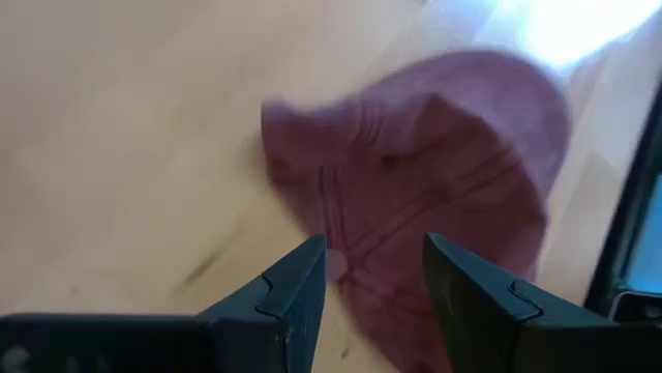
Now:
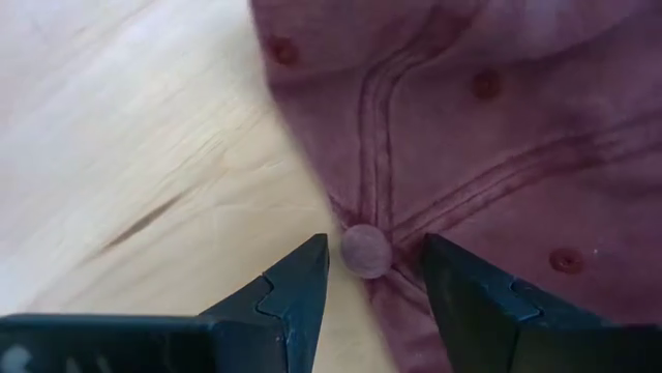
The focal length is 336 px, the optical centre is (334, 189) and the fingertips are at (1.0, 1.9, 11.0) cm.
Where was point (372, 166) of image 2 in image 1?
[331, 215]
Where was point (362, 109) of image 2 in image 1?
[322, 184]
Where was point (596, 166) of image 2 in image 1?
[451, 200]
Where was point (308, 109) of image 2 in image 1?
[292, 186]
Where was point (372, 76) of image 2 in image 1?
[325, 165]
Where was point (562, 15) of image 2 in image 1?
[418, 124]
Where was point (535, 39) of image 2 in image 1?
[402, 138]
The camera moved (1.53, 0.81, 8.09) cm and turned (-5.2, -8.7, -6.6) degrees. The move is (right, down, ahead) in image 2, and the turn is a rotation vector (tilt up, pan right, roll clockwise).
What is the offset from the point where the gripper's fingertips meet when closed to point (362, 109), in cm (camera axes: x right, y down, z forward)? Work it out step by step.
In image 1: (322, 184)
Lens distortion: small
Without the rotation = (322, 184) rotated by (5.2, 8.7, 6.6) degrees = (376, 155)
Parallax in y = 155 - 109 = 46 px
Pixels from centre = 155 - 189 = -34 px
Depth = (focal length * move down - pixels from centre * move ahead) / parallax = (336 * 0.81 - (-34) * 8.09) / 46 = (272.16 - (-275.06)) / 46 = 547.22 / 46 = 11.9 cm
Right of the camera = (x - centre x) * depth / focal length = (362 - 334) * 11.9 / 336 = 1.0 cm
Down from the camera = (y - centre y) * depth / focal length = (109 - 189) * 11.9 / 336 = -2.8 cm
From the fingertips = (right, down, depth) - fingertips = (1.0, -2.8, 11.9) - (1.0, 1.9, 11.0) = (0.0, -4.7, 0.9) cm
Would the fingertips close on that exact spot? no
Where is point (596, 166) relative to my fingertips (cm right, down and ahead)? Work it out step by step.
In image 1: (451, 200)
Lens distortion: small
Without the rotation = (451, 200) rotated by (5.2, 8.7, 6.6) degrees = (511, 187)
Parallax in x = 511 - 596 = -85 px
Pixels from centre = 511 - 334 = 177 px
Depth = (focal length * move right - pixels from centre * move ahead) / parallax = (336 * 1.53 - 177 * 8.09) / (-85) = (514.08 - 1431.93) / (-85) = -917.85 / (-85) = 10.8 cm
Right of the camera = (x - centre x) * depth / focal length = (596 - 334) * 10.8 / 336 = 8.4 cm
Down from the camera = (y - centre y) * depth / focal length = (166 - 189) * 10.8 / 336 = -0.7 cm
From the fingertips = (right, down, depth) - fingertips = (8.4, -0.7, 10.8) - (1.0, 1.9, 11.0) = (7.4, -2.6, -0.2) cm
Would the fingertips close on that exact spot? no
